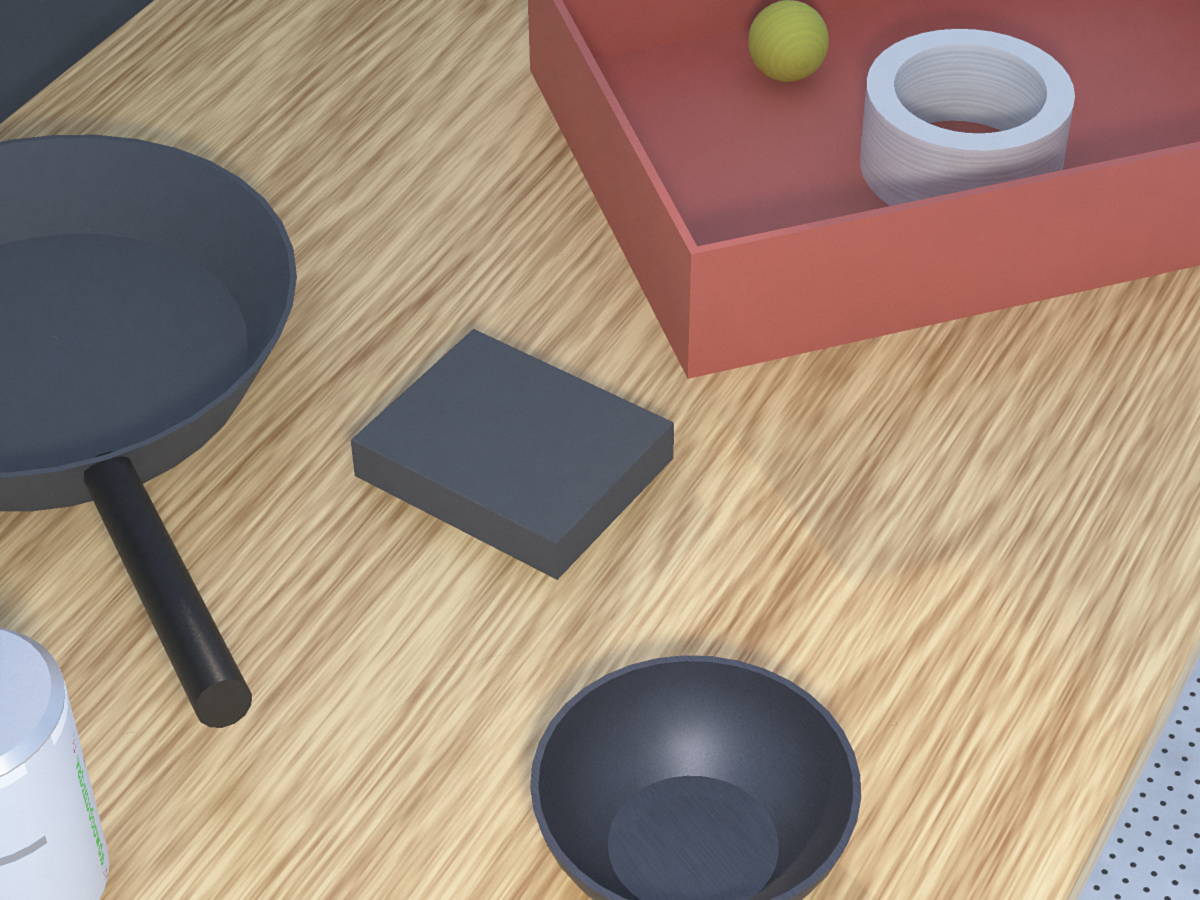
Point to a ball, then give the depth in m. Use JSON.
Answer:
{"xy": [788, 41], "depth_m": 1.217}

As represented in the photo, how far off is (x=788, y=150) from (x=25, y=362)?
1.314 ft

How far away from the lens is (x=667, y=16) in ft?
4.135

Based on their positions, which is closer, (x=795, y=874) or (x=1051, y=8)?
(x=795, y=874)

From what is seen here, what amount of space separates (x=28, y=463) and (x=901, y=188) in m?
0.444

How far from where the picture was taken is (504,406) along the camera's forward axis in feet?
3.401

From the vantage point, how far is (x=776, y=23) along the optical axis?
121.9cm

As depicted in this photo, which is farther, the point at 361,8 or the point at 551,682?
the point at 361,8

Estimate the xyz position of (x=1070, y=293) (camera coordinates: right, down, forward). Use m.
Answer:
(0.228, -0.076, 1.126)

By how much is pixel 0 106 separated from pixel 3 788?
630 millimetres

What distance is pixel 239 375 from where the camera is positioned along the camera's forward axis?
1082 millimetres

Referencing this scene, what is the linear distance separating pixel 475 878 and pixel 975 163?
17.79 inches

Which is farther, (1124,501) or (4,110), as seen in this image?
(4,110)

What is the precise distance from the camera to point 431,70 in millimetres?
1262

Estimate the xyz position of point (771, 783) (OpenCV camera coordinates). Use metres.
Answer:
(0.067, 0.129, 0.903)

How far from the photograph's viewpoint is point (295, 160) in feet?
3.956

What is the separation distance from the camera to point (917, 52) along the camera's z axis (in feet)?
3.882

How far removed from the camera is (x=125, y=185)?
1.149m
